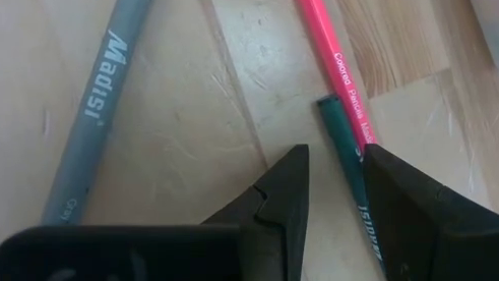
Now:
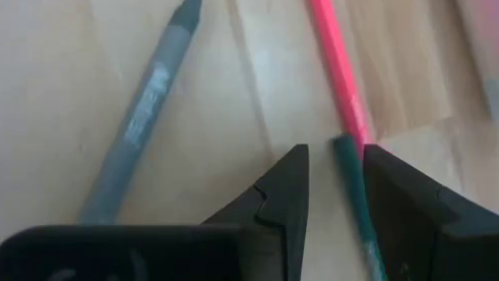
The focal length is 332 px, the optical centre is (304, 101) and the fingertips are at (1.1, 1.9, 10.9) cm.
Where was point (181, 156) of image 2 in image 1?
[151, 130]
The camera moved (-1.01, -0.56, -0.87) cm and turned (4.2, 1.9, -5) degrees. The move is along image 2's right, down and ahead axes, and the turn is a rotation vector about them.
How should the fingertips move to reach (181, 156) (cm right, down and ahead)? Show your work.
Match in image 1: (151, 130)
Lens distortion: small
Corrected for the turn = (151, 130) rotated by (-4.2, -1.9, 5) degrees = (133, 141)
Disparity in x = 133 − 181 = -48 px
Pixels from centre = 133 − 304 = -171 px
Depth = (focal length × move right − pixels from centre × move ahead) / disparity = (332 × (-1.01) − (-171) × (-0.87)) / (-48) = (-335.32 − 148.77) / (-48) = -484.09 / (-48) = 10.1 cm
Right of the camera = (x − centre x) × depth / focal length = (181 − 304) × 10.1 / 332 = -3.7 cm
Down from the camera = (y − centre y) × depth / focal length = (156 − 101) × 10.1 / 332 = 1.7 cm
From the fingertips = (right, down, depth) − fingertips = (-3.7, 1.7, 10.1) − (1.1, 1.9, 10.9) = (-4.8, -0.2, -0.8) cm
Between the fingers? maybe
